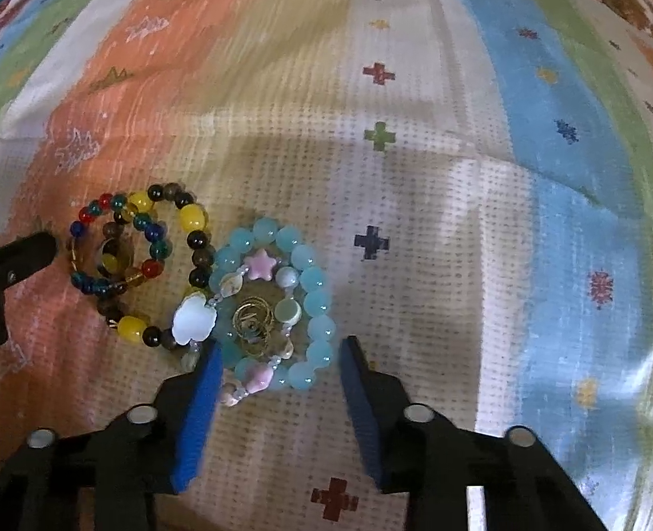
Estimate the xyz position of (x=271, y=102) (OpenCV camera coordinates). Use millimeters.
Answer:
(-29, -91, 180)

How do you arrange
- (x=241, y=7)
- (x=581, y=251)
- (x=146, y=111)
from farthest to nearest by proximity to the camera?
(x=241, y=7) → (x=146, y=111) → (x=581, y=251)

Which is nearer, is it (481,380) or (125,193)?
(481,380)

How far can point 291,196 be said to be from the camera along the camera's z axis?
0.542 feet

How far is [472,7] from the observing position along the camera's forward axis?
0.237 metres

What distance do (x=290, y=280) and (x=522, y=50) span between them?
270 millimetres

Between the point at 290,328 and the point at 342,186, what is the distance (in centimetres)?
7.1

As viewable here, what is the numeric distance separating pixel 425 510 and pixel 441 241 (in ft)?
0.418

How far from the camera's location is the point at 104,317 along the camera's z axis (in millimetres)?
145

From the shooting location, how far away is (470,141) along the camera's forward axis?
17.5 cm

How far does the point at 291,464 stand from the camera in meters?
0.128

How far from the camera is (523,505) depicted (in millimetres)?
45

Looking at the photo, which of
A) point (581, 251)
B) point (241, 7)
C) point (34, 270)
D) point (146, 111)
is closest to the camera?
point (34, 270)

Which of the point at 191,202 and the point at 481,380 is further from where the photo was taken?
the point at 191,202

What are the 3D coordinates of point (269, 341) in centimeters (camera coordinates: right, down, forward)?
(-2.3, 3.1, 14.2)

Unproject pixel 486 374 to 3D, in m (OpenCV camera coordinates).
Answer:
(0.071, 0.047, 0.137)

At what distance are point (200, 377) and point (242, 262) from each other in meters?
0.072

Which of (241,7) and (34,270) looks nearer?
(34,270)

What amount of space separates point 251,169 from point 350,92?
74 mm

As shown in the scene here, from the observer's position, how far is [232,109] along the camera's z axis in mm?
178

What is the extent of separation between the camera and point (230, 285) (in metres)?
0.144

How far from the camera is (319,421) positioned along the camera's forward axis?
0.134 meters

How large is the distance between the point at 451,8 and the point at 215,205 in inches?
10.34
